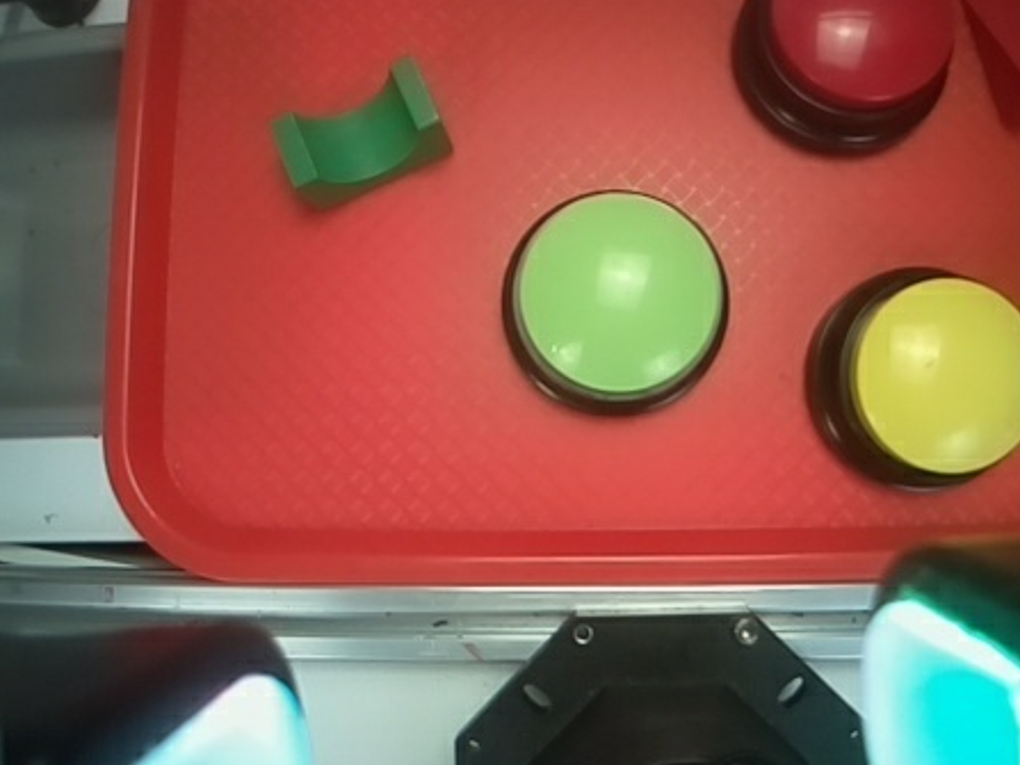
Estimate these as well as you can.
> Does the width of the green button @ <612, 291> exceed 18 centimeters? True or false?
false
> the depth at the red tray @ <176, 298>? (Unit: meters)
0.304 meters
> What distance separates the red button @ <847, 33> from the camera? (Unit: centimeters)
27.7 centimeters
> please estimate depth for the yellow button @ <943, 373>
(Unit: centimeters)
26.9 centimeters
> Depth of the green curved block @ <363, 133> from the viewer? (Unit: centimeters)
30.2 centimeters
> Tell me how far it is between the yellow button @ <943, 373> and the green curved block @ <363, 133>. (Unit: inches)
9.6 inches
